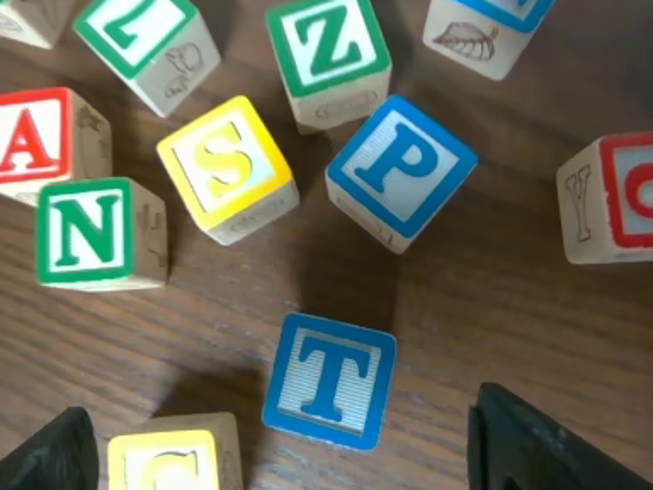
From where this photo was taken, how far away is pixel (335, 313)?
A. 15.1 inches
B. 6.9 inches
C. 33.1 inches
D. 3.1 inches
B
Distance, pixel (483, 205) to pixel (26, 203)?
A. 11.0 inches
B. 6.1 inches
B
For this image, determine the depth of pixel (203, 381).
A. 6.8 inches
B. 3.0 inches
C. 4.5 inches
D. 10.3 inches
A
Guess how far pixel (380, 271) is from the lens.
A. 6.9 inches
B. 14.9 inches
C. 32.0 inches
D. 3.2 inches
A
